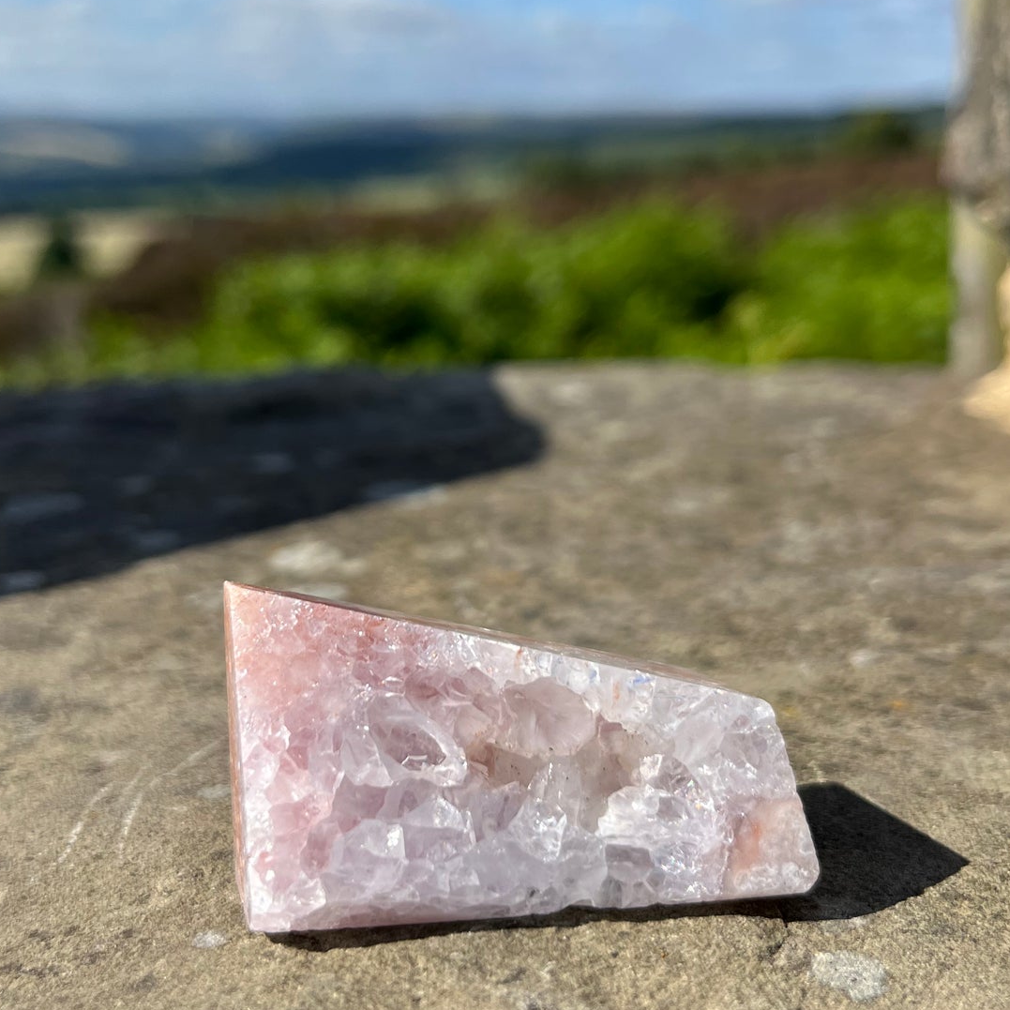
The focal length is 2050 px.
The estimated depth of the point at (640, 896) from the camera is 241 mm.
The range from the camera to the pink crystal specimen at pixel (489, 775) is 243 mm.
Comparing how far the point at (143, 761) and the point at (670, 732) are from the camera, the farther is the point at (143, 761).
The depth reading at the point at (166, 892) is 251 mm.
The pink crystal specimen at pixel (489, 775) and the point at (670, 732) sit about 22 mm from each other.
